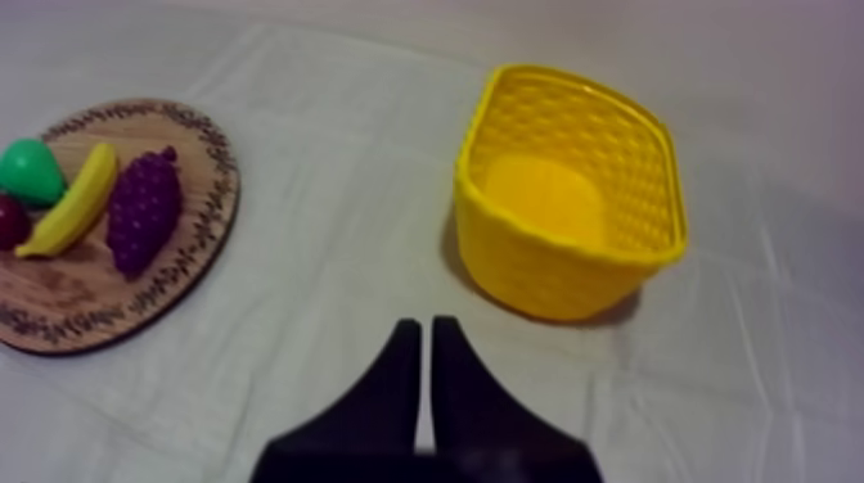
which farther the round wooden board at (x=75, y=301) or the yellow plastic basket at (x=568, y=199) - The yellow plastic basket
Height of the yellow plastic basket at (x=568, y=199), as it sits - 10.8 centimeters
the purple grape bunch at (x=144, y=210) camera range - 34.2 centimeters
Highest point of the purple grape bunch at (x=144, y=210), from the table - 5.1 centimeters
